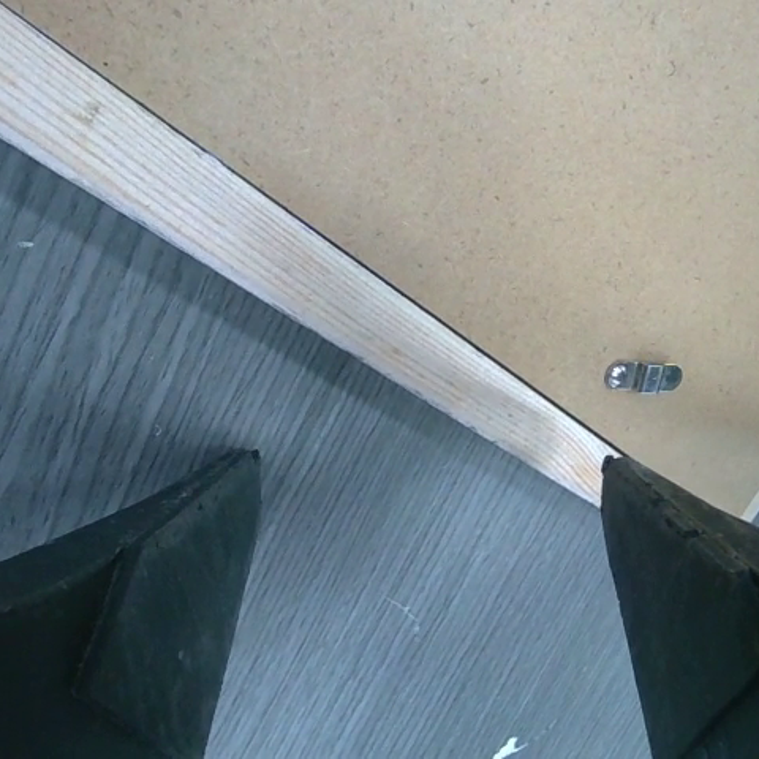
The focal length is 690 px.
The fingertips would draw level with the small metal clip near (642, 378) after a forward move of 3 centimetres.
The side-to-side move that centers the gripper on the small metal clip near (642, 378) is 5 centimetres to the right.
